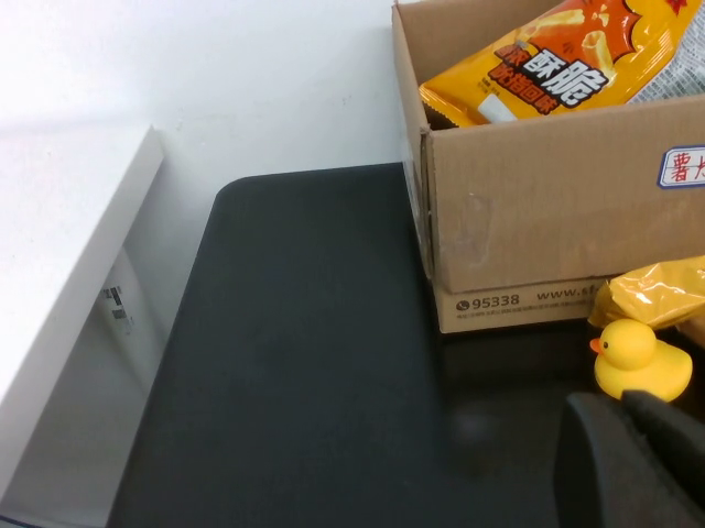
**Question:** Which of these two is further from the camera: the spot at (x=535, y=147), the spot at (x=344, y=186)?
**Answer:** spot at (x=344, y=186)

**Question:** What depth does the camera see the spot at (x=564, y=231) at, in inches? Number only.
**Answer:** 15.1

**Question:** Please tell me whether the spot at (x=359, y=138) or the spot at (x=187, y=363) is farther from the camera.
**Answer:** spot at (x=359, y=138)

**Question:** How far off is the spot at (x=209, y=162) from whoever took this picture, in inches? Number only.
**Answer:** 26.2

